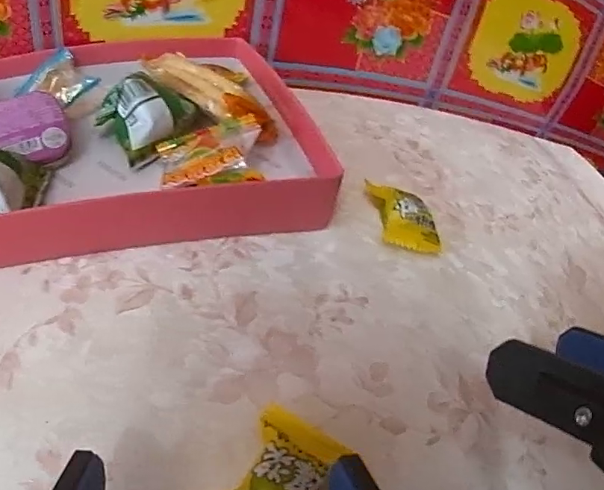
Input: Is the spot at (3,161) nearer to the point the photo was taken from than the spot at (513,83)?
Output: Yep
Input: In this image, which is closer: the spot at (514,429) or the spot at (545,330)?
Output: The spot at (514,429)
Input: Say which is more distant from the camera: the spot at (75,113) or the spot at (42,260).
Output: The spot at (75,113)
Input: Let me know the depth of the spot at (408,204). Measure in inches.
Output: 8.5 inches
